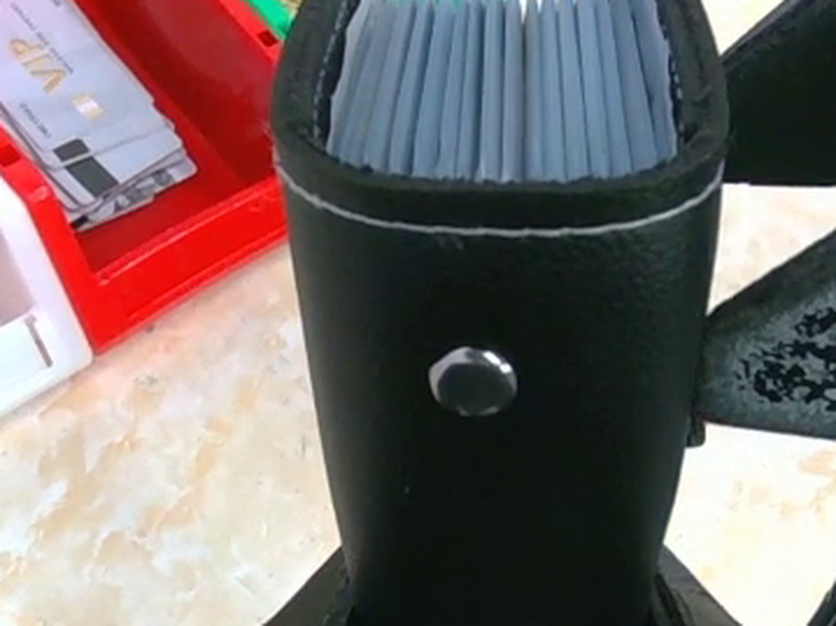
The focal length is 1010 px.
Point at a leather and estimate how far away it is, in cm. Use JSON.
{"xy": [501, 510], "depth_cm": 8.8}
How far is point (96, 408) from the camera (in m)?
0.394
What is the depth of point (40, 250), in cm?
33.8
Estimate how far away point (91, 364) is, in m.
0.398
